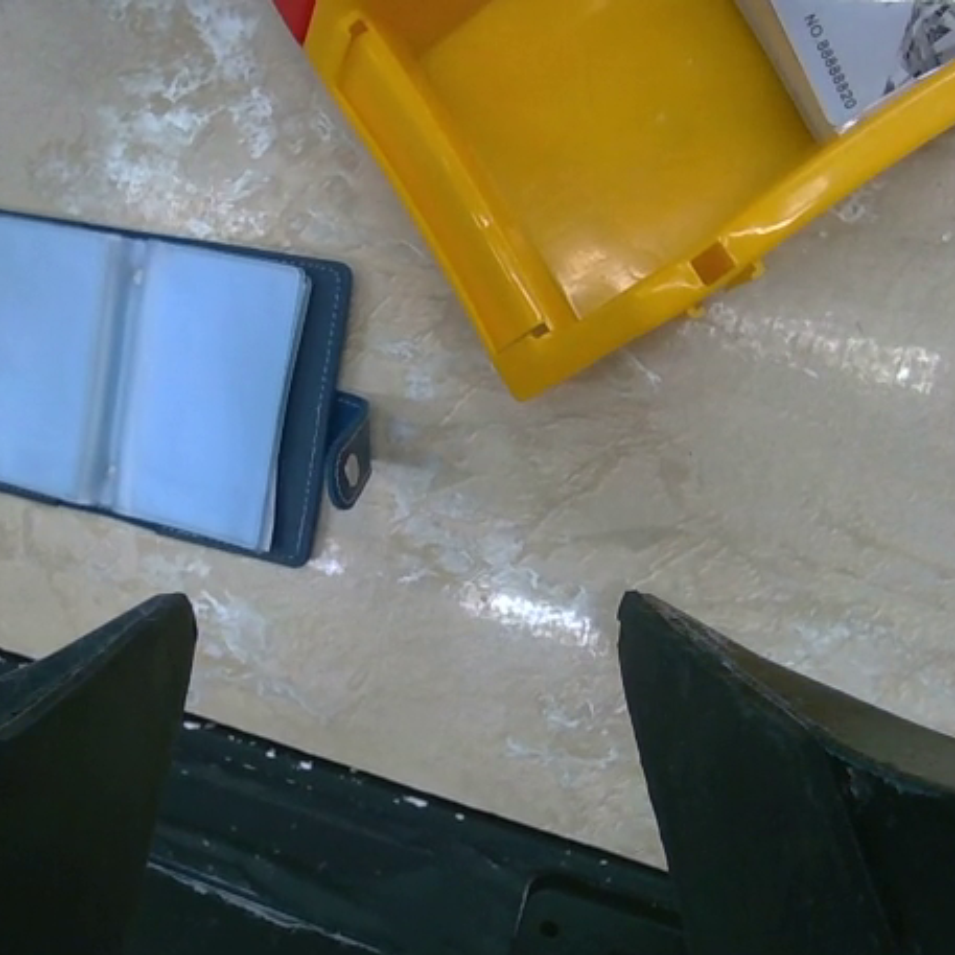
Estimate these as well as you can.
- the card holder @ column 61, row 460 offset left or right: 5.0 inches left
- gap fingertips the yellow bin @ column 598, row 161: 6.5 inches
